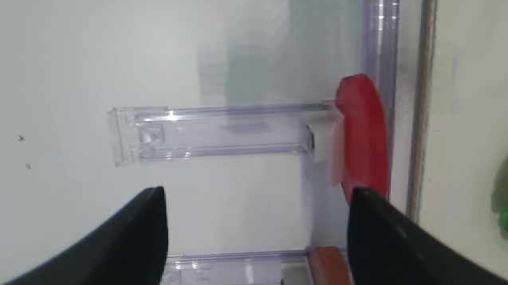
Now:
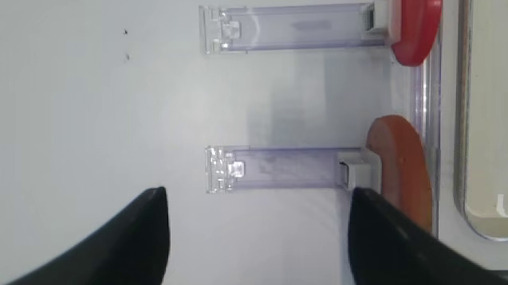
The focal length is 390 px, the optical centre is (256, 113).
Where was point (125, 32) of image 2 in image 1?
[21, 138]
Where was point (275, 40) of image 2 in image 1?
[205, 145]
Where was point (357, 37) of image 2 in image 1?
[300, 141]
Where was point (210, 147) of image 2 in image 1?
hidden
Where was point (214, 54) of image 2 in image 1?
[134, 163]
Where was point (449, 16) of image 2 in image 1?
[403, 118]
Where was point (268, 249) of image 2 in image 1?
out of view
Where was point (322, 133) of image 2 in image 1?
[263, 239]
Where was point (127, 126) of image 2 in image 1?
[40, 241]
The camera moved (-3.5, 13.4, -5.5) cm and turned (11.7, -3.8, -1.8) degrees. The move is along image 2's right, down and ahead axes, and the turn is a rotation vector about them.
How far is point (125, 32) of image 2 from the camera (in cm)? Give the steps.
In image 1: (21, 138)
Lens distortion: small
Without the rotation = (21, 138) rotated by (-11.7, 3.8, 1.8) degrees = (46, 211)
Disparity in y = 211 - 32 = 179 px
Pixels from centre = 211 - 113 = 98 px
Depth = (focal length * move down - pixels from centre * move ahead) / disparity = (390 * 13.4 - 98 * (-5.5)) / 179 = (5226 - (-539)) / 179 = 5765 / 179 = 32.2 cm
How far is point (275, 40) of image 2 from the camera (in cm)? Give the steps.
In image 1: (205, 145)
Lens distortion: small
Without the rotation = (205, 145) rotated by (-11.7, 3.8, 1.8) degrees = (227, 226)
Disparity in y = 226 - 40 = 186 px
Pixels from centre = 226 - 113 = 113 px
Depth = (focal length * move down - pixels from centre * move ahead) / disparity = (390 * 13.4 - 113 * (-5.5)) / 186 = (5226 - (-621.5)) / 186 = 5847.5 / 186 = 31.4 cm
